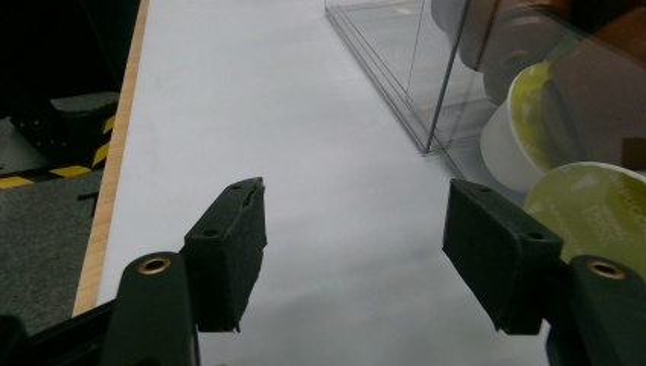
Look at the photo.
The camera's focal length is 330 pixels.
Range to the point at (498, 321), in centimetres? 8cm.
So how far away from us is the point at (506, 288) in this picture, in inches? 3in.
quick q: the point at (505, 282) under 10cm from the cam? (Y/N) Y.
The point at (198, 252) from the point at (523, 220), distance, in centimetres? 8cm.
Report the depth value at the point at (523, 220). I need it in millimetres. 82mm.
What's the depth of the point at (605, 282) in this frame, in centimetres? 6cm.
